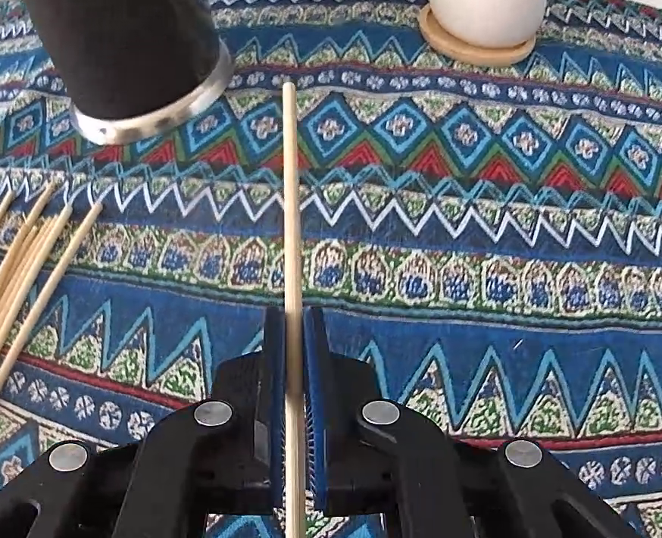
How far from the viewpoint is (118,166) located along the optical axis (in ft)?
0.799

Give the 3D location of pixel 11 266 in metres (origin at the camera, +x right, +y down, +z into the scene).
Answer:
(-0.169, 0.004, 0.207)

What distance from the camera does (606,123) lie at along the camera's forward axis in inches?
9.26

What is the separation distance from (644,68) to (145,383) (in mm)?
369

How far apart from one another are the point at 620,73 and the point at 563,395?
230 millimetres

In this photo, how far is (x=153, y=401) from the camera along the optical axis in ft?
0.578

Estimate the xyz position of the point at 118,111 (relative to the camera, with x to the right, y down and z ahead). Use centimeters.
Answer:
(-12.4, -9.0, 24.1)

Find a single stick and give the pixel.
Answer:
(289, 189)

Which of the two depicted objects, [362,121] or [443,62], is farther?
[443,62]

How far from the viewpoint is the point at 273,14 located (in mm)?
311

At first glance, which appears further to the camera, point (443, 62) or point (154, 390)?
point (443, 62)

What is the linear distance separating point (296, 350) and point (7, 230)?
0.210 m

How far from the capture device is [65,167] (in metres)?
0.243

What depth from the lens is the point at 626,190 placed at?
8.37 inches

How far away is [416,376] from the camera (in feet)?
0.582

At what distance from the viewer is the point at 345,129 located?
245 mm

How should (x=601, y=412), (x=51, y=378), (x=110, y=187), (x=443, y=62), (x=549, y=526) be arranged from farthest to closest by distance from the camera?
1. (x=443, y=62)
2. (x=110, y=187)
3. (x=51, y=378)
4. (x=601, y=412)
5. (x=549, y=526)
